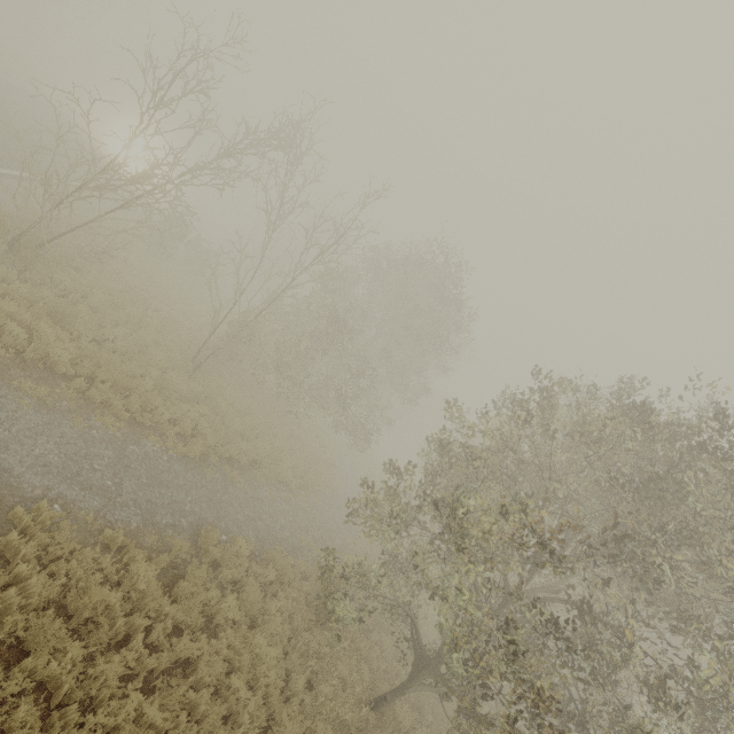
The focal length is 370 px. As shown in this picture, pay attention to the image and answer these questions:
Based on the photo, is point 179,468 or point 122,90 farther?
point 122,90

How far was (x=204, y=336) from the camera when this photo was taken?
65.6ft

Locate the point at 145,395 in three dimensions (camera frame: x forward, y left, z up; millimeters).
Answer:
(11422, 6907, -874)

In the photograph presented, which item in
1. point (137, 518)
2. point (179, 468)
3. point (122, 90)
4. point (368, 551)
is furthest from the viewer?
point (122, 90)

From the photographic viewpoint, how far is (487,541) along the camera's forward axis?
8.00 meters

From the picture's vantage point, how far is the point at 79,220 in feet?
52.7

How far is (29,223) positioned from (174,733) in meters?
15.5

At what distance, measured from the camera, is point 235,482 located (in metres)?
13.2

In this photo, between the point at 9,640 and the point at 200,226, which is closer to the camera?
the point at 9,640

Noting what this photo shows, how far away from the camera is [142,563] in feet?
23.1

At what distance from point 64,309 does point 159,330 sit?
5714 millimetres

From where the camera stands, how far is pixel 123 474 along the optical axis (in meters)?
9.10

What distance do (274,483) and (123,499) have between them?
7612 millimetres

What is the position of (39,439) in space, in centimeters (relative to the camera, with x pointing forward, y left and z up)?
(782, 698, -155)

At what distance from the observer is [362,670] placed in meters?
11.4

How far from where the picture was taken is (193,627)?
25.6ft

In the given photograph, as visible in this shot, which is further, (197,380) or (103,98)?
(103,98)

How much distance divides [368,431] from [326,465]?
3501 millimetres

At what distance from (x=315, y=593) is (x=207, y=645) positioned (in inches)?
204

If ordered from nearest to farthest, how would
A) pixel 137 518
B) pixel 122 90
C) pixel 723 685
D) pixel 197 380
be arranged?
pixel 723 685 → pixel 137 518 → pixel 197 380 → pixel 122 90

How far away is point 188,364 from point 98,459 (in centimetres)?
725

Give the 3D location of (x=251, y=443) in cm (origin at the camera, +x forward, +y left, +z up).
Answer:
(1572, 494, -327)

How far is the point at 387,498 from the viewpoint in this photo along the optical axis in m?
12.7
